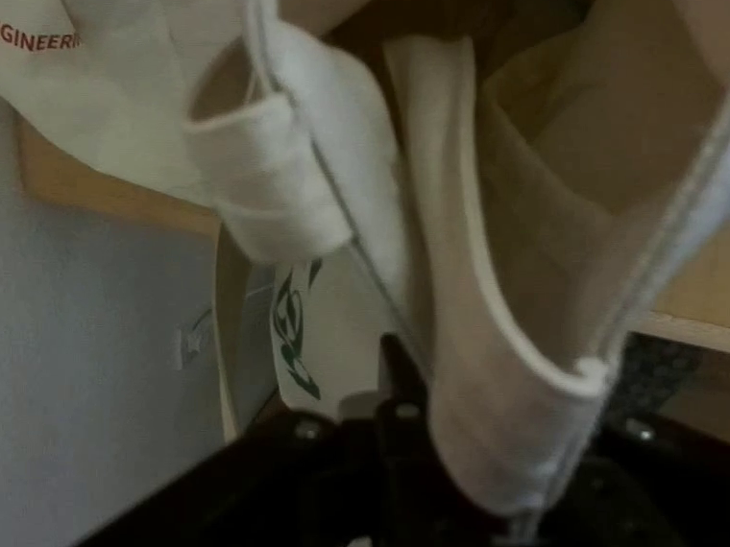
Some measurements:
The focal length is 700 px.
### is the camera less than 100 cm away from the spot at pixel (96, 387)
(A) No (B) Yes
B

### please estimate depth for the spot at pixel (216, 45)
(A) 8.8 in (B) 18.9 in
B

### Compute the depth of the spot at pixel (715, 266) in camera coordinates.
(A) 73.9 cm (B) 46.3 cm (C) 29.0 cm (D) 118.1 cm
B

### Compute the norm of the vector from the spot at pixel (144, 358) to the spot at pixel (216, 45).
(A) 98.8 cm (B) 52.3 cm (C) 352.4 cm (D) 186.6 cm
B

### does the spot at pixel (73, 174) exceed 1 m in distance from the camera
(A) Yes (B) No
B

